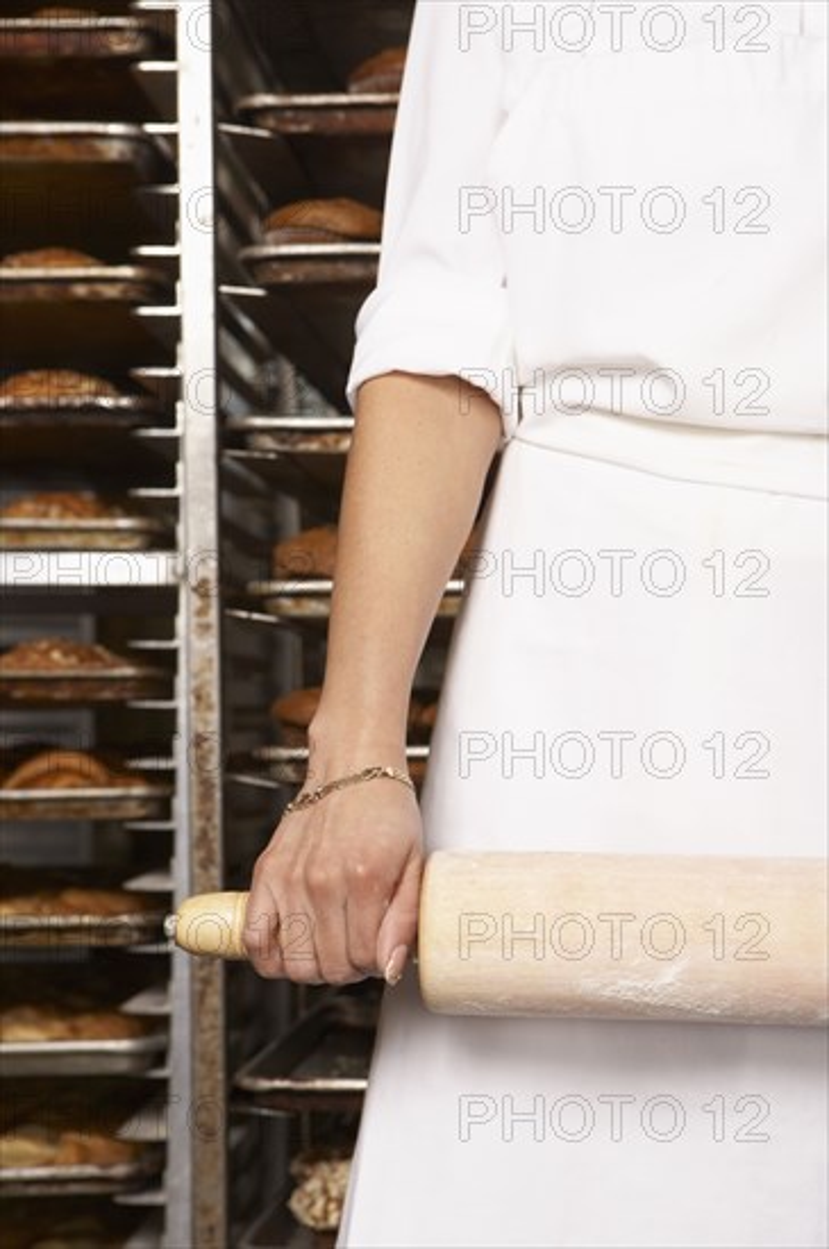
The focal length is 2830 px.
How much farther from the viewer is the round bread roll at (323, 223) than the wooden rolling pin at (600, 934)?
Something like 1.13 m.

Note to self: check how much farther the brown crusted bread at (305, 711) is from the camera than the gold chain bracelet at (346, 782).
Roughly 1.10 m farther from the camera.

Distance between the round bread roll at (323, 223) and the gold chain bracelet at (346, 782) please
roughly 1.15 m

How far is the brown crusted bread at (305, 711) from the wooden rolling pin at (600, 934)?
Somewhere around 1.20 m.

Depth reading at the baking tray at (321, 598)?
Depth: 2.53 m.

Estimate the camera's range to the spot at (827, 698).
The camera is 1.58 m from the spot at (827, 698).

